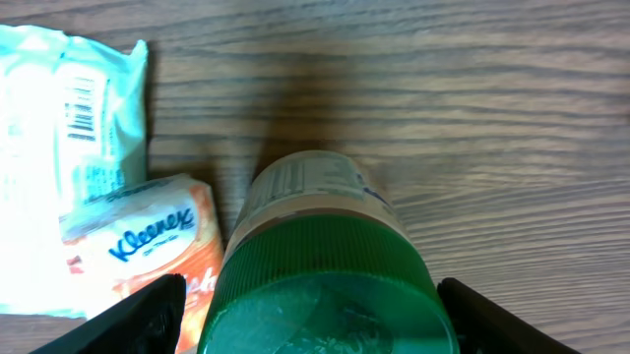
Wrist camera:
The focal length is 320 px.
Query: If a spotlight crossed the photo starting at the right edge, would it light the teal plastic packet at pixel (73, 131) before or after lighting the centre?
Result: after
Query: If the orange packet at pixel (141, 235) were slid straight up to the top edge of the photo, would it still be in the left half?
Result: yes
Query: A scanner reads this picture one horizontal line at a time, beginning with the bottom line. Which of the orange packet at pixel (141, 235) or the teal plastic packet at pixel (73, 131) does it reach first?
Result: the orange packet
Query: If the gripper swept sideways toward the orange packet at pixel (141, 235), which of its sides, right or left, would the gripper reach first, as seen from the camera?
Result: right
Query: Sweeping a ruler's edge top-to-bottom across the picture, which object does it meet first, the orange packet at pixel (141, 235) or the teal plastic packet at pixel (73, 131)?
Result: the teal plastic packet
